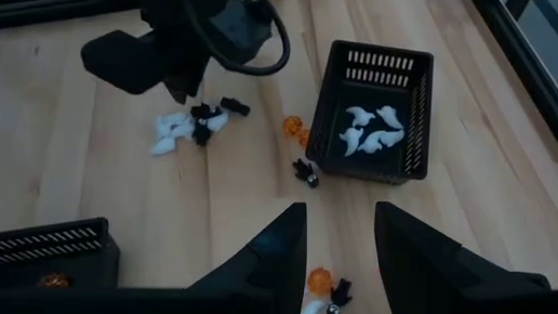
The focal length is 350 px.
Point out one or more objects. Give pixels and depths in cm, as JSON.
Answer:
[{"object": "orange pumpkin", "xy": [295, 129], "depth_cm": 40.1}, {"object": "tilted basket", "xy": [422, 113], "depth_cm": 35.4}]

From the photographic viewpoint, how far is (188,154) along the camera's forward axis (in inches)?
15.99

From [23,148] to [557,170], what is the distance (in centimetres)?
59.6

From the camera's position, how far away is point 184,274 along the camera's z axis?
34.2 centimetres

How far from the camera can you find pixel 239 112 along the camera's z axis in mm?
423

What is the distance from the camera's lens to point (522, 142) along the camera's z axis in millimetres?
375

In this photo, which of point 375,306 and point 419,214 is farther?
point 419,214

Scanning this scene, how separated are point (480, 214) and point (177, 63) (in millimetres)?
325

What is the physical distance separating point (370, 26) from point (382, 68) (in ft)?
0.346

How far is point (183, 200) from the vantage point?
37.9 cm

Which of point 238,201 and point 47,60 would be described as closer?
point 238,201

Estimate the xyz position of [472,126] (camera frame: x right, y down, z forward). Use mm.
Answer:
(222, -35, 390)

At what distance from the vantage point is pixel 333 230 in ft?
1.147

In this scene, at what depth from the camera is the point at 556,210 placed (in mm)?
336

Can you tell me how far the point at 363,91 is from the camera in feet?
1.385

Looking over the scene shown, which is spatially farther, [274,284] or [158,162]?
[158,162]

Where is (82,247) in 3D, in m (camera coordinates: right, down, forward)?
(-0.183, 0.085, 0.346)

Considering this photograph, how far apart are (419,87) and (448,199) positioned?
12.9 cm
